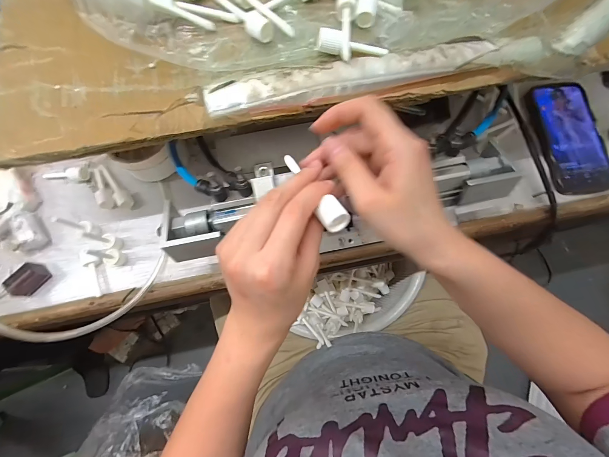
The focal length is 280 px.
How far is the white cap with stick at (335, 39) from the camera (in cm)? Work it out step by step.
Opposite edges: (317, 38), (388, 53)
Physical size ≈ 6.5 cm
Apparent size = √((388 − 317)² + (53 − 38)²) = 73 px
Depth = focal length × physical size ÷ apparent size = 280 × 6.5 ÷ 73 = 24.9 cm
